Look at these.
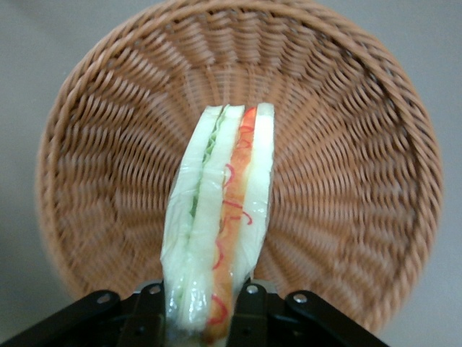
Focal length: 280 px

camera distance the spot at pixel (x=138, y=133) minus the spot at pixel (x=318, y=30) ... 2.3 inches
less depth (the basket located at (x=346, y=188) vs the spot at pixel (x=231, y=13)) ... the spot at pixel (x=231, y=13)
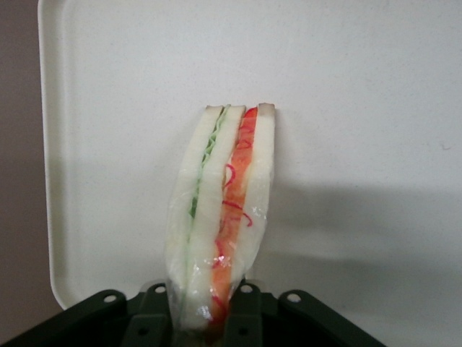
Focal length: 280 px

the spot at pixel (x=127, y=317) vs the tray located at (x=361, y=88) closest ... the spot at pixel (x=127, y=317)
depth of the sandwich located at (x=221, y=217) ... 4.9 inches
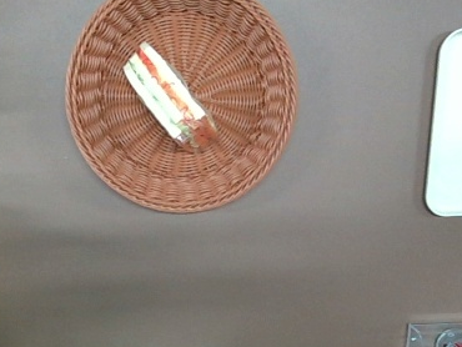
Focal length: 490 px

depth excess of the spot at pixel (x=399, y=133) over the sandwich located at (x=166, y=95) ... 5.8 inches
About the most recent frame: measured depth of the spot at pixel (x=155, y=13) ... 25.3 inches
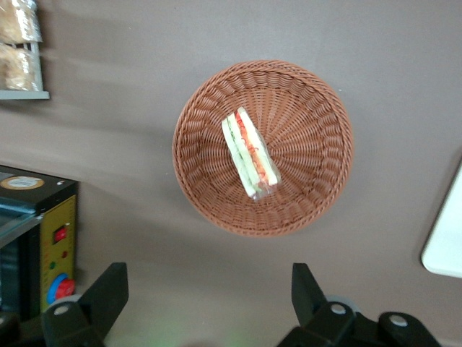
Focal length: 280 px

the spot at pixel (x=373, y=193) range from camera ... 20.7 inches
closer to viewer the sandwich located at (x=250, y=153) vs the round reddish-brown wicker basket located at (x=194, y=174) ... the sandwich
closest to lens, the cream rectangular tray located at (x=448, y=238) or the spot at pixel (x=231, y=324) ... the cream rectangular tray located at (x=448, y=238)
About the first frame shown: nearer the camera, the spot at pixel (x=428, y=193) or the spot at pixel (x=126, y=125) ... the spot at pixel (x=428, y=193)
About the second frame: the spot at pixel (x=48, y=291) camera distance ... 9.5 inches
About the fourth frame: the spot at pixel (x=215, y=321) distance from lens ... 24.8 inches
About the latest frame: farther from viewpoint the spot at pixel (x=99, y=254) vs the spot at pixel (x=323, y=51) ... the spot at pixel (x=99, y=254)
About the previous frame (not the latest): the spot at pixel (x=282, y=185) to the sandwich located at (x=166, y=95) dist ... 9.1 inches
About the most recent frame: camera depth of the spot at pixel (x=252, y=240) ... 22.3 inches
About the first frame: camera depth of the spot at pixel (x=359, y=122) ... 8.7 inches
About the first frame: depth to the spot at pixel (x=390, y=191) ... 8.6 inches
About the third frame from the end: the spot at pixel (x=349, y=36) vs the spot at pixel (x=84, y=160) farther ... the spot at pixel (x=84, y=160)
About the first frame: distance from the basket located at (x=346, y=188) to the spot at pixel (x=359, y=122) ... 2.2 inches
